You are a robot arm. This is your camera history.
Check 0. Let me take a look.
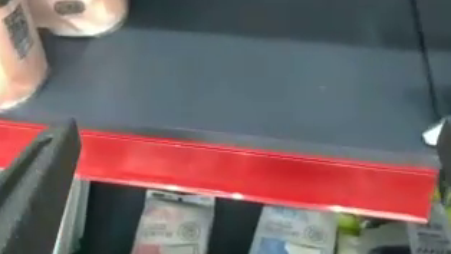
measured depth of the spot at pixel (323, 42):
43.7 cm.
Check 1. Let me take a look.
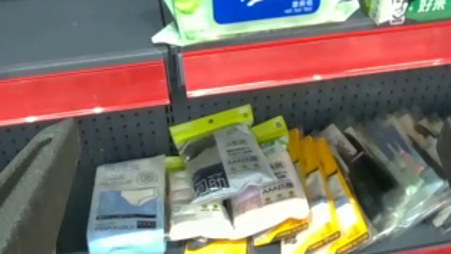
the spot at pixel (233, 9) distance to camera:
40.6 cm.
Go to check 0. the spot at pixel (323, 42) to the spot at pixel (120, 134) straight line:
20.6 cm.
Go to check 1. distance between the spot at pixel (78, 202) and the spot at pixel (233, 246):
28.2 cm.
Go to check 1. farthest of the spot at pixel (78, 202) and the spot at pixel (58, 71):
The spot at pixel (78, 202).
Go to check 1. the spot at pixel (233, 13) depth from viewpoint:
40.8 cm.
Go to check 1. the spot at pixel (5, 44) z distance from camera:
43.3 cm.
